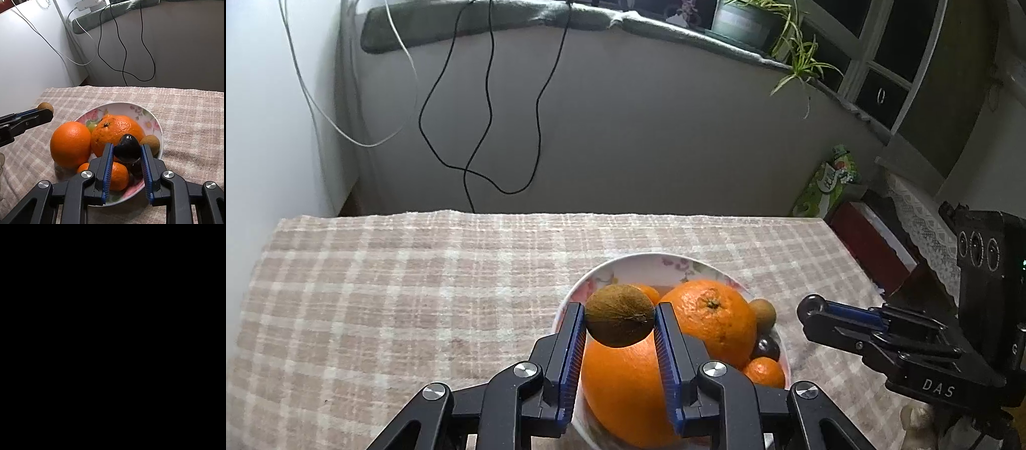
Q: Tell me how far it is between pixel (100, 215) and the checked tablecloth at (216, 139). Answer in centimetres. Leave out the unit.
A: 20.3
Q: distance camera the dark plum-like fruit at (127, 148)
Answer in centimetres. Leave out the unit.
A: 11.3
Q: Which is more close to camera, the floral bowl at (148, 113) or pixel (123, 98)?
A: floral bowl at (148, 113)
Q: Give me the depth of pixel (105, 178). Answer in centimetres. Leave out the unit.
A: 7.8
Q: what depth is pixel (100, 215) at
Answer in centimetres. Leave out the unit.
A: 15.4
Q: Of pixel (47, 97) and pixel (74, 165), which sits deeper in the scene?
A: pixel (47, 97)
